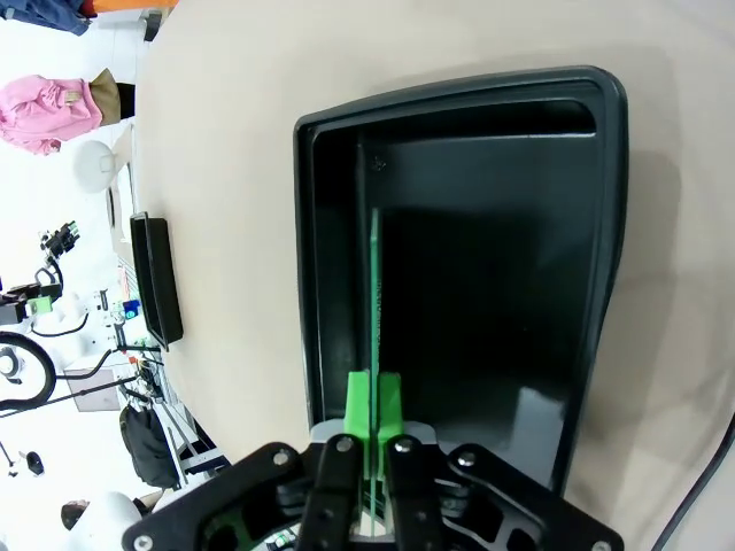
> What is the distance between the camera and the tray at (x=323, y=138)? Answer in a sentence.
Judging by eye, the tray at (x=323, y=138) is 17.4 centimetres from the camera.
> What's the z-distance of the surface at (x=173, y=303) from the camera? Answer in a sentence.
In this image, the depth of the surface at (x=173, y=303) is roughly 50.8 centimetres.
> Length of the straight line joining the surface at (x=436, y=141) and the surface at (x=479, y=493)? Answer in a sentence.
The surface at (x=436, y=141) and the surface at (x=479, y=493) are 12.6 centimetres apart.
